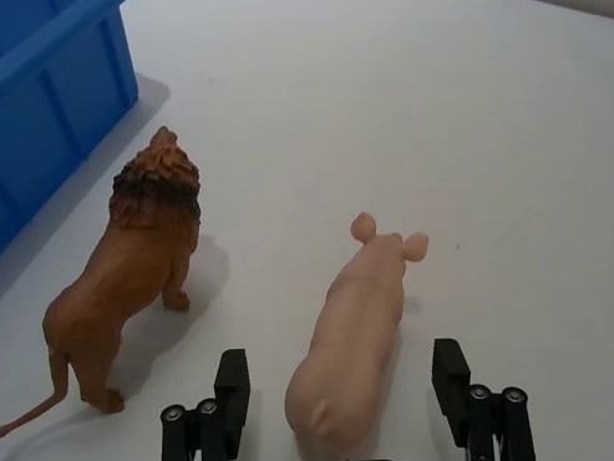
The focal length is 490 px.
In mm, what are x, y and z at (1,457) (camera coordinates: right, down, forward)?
(-108, 81, 176)

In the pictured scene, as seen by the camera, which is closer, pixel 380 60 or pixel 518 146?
pixel 518 146

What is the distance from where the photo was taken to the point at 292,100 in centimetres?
31.3

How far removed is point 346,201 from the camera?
26.1 cm

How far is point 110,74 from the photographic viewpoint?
268 mm

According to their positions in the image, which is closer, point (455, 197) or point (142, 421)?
point (142, 421)

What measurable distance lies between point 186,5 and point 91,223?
0.703ft

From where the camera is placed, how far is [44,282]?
0.221 meters

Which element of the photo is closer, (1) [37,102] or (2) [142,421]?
(2) [142,421]

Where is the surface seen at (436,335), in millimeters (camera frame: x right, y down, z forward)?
(57, 46, 213)

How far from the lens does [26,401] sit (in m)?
0.188

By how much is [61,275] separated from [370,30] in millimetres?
274

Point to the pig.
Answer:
(354,322)

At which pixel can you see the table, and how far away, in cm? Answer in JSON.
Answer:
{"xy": [553, 160], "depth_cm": 28.9}

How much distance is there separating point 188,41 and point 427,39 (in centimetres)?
17.5

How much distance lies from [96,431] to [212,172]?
0.459 ft

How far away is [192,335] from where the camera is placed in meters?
0.209

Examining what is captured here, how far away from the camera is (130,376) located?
19.6 cm

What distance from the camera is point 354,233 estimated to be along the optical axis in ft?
0.761
